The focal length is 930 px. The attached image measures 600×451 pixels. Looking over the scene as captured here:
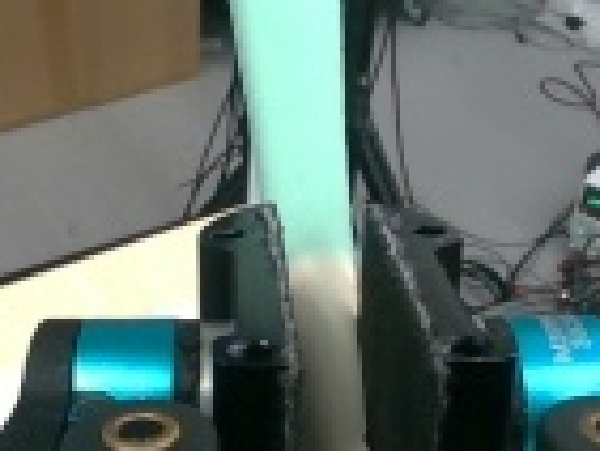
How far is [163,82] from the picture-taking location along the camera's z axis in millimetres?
2216

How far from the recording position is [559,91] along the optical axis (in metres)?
2.279

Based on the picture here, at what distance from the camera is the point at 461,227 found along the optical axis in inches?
72.57

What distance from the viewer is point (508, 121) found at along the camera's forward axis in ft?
7.098

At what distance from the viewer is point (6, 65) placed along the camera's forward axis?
1940mm

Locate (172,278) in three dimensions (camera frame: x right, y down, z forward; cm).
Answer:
(-10.0, 4.1, 71.1)

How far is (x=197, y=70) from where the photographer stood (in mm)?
2256

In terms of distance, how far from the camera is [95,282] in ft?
2.298

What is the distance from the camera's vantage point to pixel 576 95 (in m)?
2.271

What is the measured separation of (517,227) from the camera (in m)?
1.855
